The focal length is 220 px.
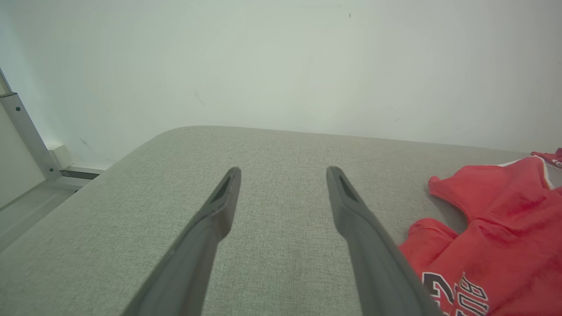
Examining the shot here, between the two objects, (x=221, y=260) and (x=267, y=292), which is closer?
(x=267, y=292)

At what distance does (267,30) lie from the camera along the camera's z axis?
0.532 meters

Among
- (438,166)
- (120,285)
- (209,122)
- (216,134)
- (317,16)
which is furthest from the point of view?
(209,122)

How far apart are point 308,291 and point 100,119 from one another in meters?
0.848

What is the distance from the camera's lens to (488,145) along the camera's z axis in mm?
614

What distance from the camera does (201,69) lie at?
59.0 centimetres

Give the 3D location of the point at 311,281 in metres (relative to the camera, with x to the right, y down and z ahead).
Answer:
(0.028, 0.103, 0.189)

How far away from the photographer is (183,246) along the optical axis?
66 mm

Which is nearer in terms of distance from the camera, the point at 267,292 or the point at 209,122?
the point at 267,292

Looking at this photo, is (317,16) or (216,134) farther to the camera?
(317,16)

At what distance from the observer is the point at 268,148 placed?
387mm

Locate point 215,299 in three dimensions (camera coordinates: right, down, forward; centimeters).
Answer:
(-5.5, 11.2, 17.6)

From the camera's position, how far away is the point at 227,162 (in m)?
0.340

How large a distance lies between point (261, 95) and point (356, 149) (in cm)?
33.9

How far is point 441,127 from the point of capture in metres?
0.605

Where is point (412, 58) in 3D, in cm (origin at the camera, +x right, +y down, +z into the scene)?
(33.7, -27.8, 53.0)

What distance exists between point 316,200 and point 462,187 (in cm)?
17.4

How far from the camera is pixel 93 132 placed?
709 mm

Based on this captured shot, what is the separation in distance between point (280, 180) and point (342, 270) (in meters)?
0.142

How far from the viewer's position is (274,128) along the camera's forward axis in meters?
0.650

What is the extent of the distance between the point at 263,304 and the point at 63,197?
918 millimetres

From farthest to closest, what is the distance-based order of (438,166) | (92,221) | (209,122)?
1. (209,122)
2. (438,166)
3. (92,221)

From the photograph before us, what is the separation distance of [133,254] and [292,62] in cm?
54.0
